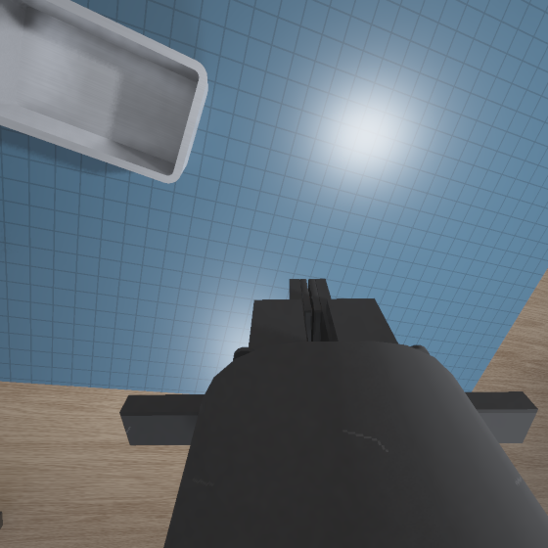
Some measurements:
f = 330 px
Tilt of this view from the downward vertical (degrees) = 26°
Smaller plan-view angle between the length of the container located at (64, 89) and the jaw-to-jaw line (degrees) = 23°
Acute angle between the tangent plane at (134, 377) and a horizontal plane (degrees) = 0°
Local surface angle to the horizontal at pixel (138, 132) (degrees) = 0°
